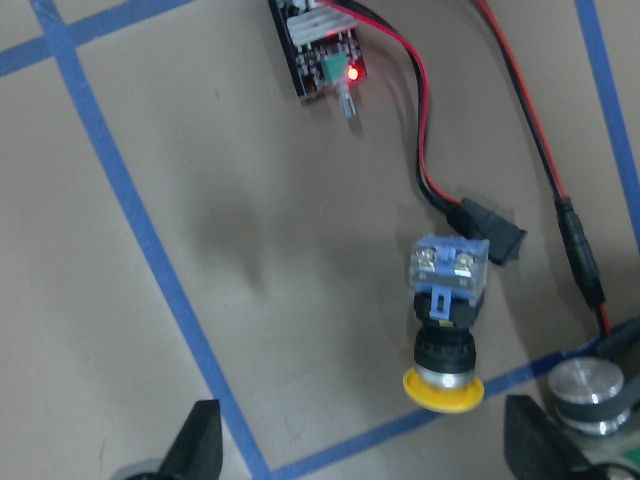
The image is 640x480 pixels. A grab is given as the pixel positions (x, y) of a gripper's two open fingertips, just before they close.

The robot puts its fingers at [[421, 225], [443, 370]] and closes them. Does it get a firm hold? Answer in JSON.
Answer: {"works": false, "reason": "finger_hits_object"}

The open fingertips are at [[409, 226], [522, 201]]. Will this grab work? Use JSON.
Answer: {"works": false, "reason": "finger_hits_object"}

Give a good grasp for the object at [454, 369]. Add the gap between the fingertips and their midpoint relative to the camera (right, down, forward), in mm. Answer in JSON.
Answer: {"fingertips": [[383, 316], [481, 312]], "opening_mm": 50, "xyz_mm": [55, 37, 233]}

